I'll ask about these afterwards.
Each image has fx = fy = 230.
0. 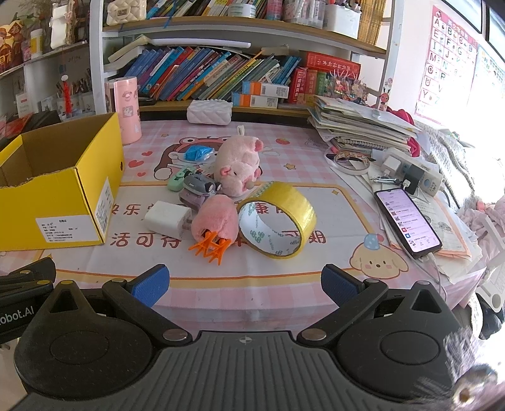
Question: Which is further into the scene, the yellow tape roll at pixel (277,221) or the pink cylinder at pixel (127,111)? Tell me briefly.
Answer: The pink cylinder is the farther one.

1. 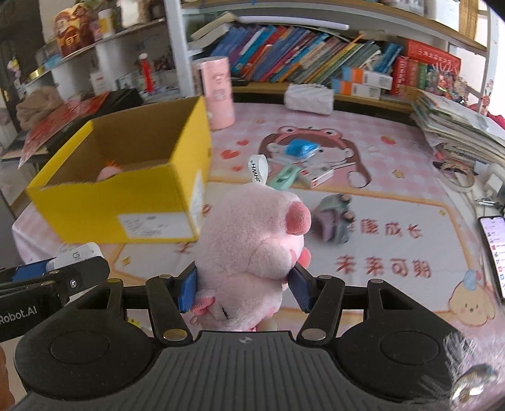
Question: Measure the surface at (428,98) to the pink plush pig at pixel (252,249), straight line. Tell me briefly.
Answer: I get 560 millimeters.

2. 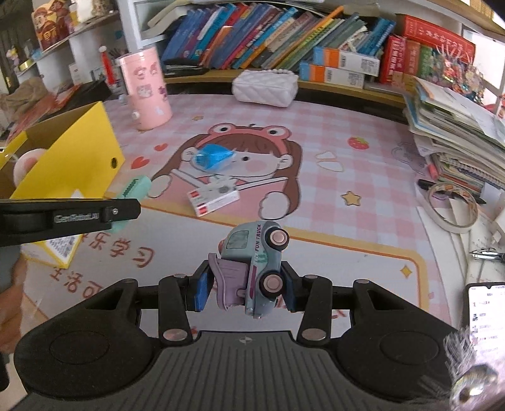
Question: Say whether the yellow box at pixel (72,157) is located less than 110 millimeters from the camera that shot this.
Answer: no

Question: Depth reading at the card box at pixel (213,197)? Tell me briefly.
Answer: Its depth is about 267 millimeters.

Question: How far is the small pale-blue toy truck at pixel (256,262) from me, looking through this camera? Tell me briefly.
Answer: That's 117 millimeters.

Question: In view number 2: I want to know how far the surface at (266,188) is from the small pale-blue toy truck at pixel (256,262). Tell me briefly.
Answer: About 185 millimeters, straight-line.

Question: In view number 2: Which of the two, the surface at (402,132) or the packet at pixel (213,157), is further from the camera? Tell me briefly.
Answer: The surface at (402,132) is further away.

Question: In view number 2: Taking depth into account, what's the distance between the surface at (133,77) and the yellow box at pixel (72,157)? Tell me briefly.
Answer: Approximately 208 millimeters.

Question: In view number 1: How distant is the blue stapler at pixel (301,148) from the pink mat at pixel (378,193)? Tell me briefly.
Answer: I'd say 155 millimeters.

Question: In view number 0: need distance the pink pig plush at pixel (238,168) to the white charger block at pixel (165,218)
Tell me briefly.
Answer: Just about 135 millimeters.

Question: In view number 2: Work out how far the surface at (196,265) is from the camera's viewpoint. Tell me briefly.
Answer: 228 millimeters from the camera.

